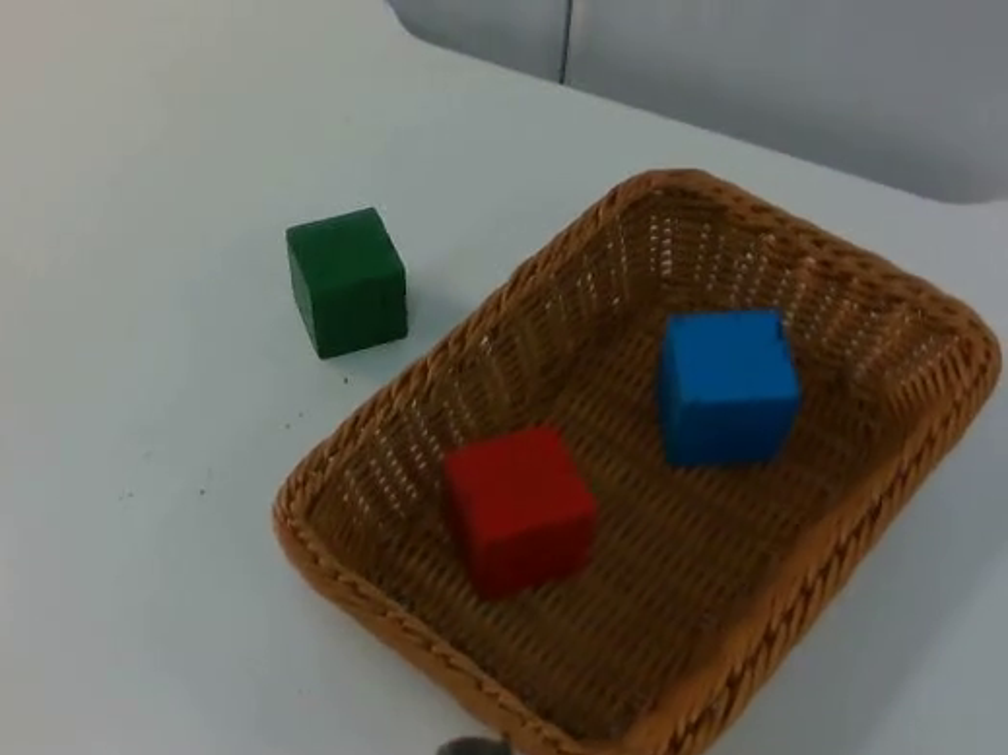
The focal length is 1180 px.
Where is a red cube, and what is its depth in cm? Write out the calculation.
Pixel: (523, 513)
Endpoints: (497, 437), (546, 580)
Size in pixels = √((546 - 497)² + (580 - 437)²) = 151 px
Physical size ≈ 6.6 cm
Distance = focal length · physical size / size in pixels = 1180 · 6.6 / 151 = 51.6 cm
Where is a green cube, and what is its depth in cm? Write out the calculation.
Pixel: (344, 261)
Endpoints: (333, 218), (365, 346)
Size in pixels = √((365 - 333)² + (346 - 218)²) = 132 px
Physical size ≈ 6.6 cm
Distance = focal length · physical size / size in pixels = 1180 · 6.6 / 132 = 59.0 cm
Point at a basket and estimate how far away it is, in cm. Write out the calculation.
Pixel: (612, 670)
Endpoints: (474, 314), (829, 598)
Size in pixels = √((829 - 474)² + (598 - 314)²) = 455 px
Physical size ≈ 19.5 cm
Distance = focal length · physical size / size in pixels = 1180 · 19.5 / 455 = 50.6 cm
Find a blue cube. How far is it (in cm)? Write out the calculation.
Pixel: (729, 387)
Endpoints: (724, 313), (732, 463)
Size in pixels = √((732 - 724)² + (463 - 313)²) = 150 px
Physical size ≈ 6.8 cm
Distance = focal length · physical size / size in pixels = 1180 · 6.8 / 150 = 53.5 cm
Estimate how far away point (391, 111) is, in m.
0.725
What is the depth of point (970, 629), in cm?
50.9
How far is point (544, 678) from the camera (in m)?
0.491
